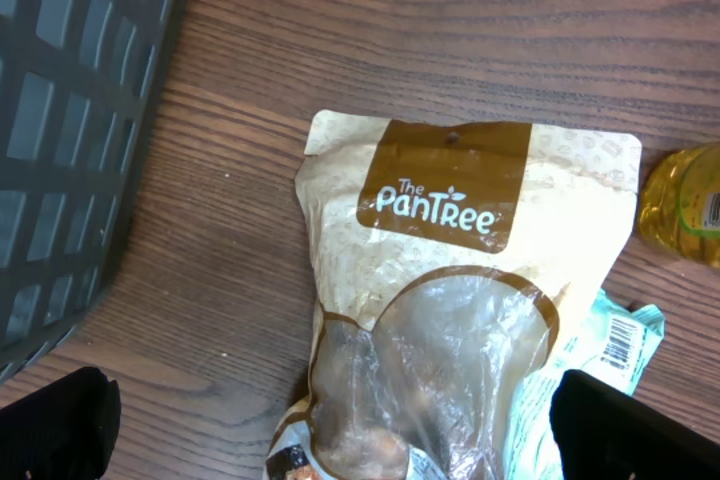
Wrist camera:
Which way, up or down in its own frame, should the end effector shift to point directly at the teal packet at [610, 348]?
down
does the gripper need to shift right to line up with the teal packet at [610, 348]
yep
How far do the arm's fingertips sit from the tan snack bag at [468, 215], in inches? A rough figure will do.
5 inches
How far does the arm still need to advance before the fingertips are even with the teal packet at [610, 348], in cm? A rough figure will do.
10 centimetres
